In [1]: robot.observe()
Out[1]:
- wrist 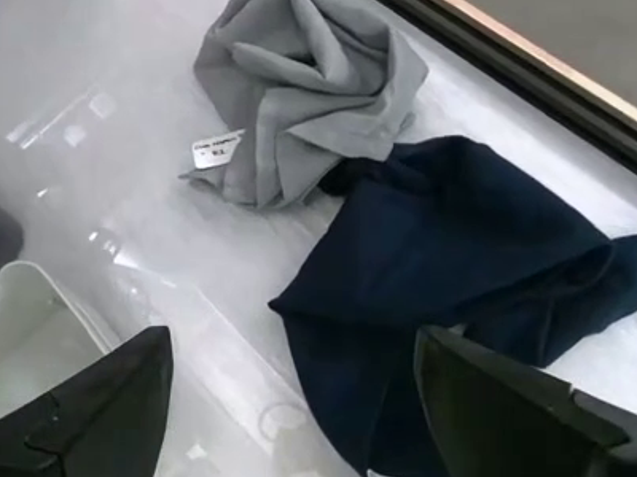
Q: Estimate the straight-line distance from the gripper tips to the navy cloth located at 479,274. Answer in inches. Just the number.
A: 8.6
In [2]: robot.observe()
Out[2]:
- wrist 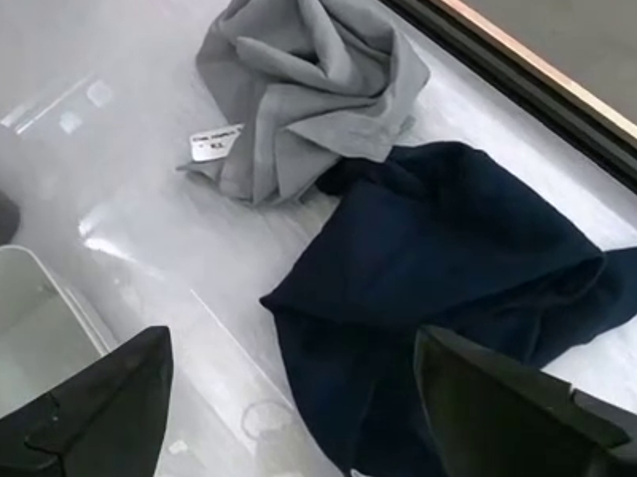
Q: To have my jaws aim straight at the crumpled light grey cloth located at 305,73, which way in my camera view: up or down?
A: up
